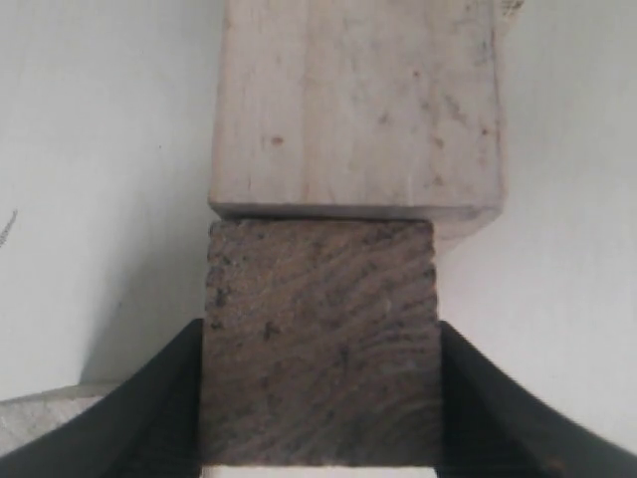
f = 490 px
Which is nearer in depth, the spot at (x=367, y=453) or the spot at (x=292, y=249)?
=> The spot at (x=367, y=453).
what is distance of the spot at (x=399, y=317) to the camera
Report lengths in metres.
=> 0.094 m.
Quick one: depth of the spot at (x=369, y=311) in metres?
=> 0.094 m.
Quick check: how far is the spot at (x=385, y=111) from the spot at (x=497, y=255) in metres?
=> 0.080 m.
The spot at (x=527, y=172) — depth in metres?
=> 0.156 m.
